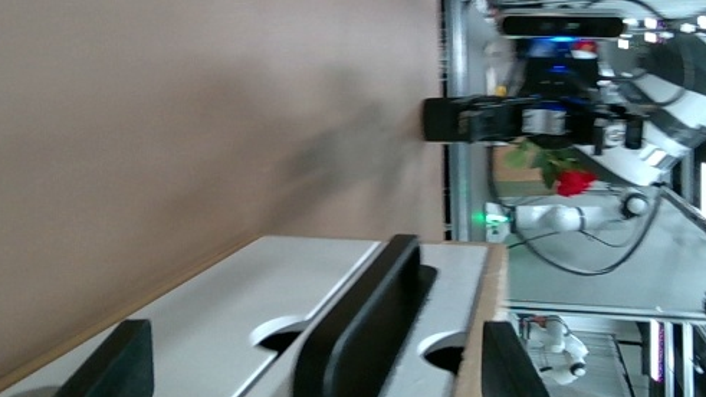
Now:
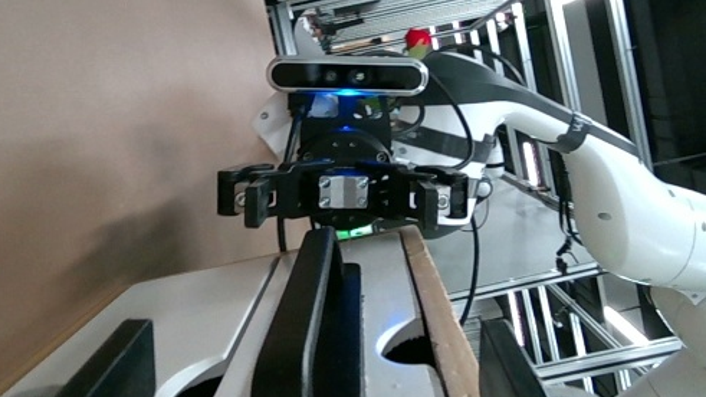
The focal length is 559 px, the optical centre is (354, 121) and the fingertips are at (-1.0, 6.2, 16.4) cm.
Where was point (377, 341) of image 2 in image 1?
[422, 341]
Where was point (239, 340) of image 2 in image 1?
[322, 308]
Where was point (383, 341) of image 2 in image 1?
[427, 342]
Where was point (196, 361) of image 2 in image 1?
[285, 315]
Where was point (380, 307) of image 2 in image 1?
[438, 312]
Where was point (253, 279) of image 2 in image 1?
[352, 258]
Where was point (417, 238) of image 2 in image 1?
[501, 258]
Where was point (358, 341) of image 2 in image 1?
[405, 336]
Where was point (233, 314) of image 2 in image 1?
[324, 285]
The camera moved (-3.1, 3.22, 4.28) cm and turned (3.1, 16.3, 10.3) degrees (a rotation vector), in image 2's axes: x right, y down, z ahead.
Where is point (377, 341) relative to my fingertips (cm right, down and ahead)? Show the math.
In image 1: (422, 341)
Lens distortion: small
With the camera's turn undone = (422, 341) rotated by (-3.1, -16.3, -10.3) degrees = (304, 374)
Shift in x = 304 - 377 = -73 px
Pixels from centre = 304 - 354 = -50 px
Depth = (focal length * move right - pixels from centre * move ahead) / shift = (559 * (-3.1) - (-50) * 4.28) / (-73) = (-1732.9 - (-214)) / (-73) = -1518.9 / (-73) = 20.8 cm
Right of the camera = (x - centre x) * depth / focal length = (377 - 354) * 20.8 / 559 = 0.9 cm
Down from the camera = (y - centre y) * depth / focal length = (341 - 121) * 20.8 / 559 = 8.2 cm
From the fingertips = (right, down, depth) - fingertips = (0.9, 8.2, 20.8) - (-1.0, 6.2, 16.4) = (1.9, 2.0, 4.4) cm
Between the fingers? no
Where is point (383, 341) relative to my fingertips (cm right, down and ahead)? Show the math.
In image 1: (427, 342)
Lens distortion: small
With the camera's turn undone = (427, 342) rotated by (-3.1, -16.3, -10.3) degrees = (310, 374)
Shift in x = 310 - 383 = -73 px
Pixels from centre = 310 - 354 = -44 px
Depth = (focal length * move right - pixels from centre * move ahead) / shift = (559 * (-3.1) - (-44) * 4.28) / (-73) = (-1732.9 - (-188.32)) / (-73) = -1544.58 / (-73) = 21.2 cm
Right of the camera = (x - centre x) * depth / focal length = (383 - 354) * 21.2 / 559 = 1.1 cm
Down from the camera = (y - centre y) * depth / focal length = (341 - 121) * 21.2 / 559 = 8.3 cm
From the fingertips = (right, down, depth) - fingertips = (1.1, 8.3, 21.2) - (-1.0, 6.2, 16.4) = (2.1, 2.1, 4.8) cm
Between the fingers? no
